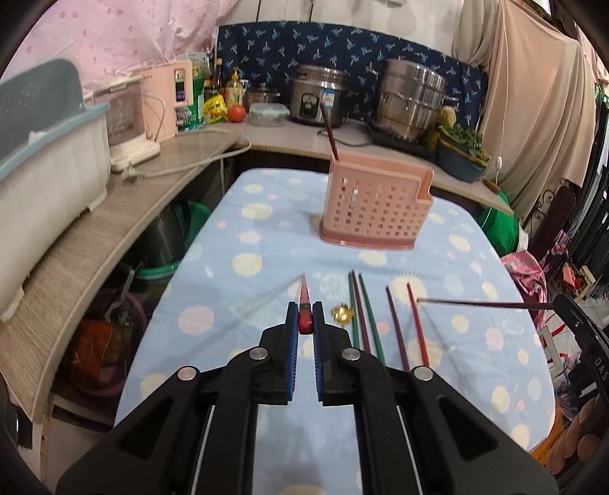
Compute the depth of the spot at pixel (159, 210) in camera coordinates.
A) 0.084 m
B) 0.335 m
C) 0.168 m
B)
How far do you reckon the gold spoon at (343, 314) is from the spot at pixel (379, 143)?
A) 0.340 m
B) 0.748 m
C) 1.644 m
D) 0.155 m
B)
How far away from the viewer does the pink perforated basket at (375, 213) sit?
A) 0.212 m
B) 0.363 m
B)
Depth reading at the gold spoon at (343, 314)?
A) 0.294 m
B) 0.050 m
C) 0.090 m
D) 0.163 m
A)
Where along the depth axis is the blue spotted tablecloth at (228, 297), counting from the camera?
A) 0.192 m
B) 0.123 m
C) 0.299 m
C)
Order the spot at pixel (387, 301) and the spot at pixel (233, 189) by distance to the camera: which is closest?
A) the spot at pixel (387, 301)
B) the spot at pixel (233, 189)
A)
From where the camera sits, does the spot at pixel (379, 143) lie nearer than the spot at pixel (262, 395)?
A) Yes
B) No
B)
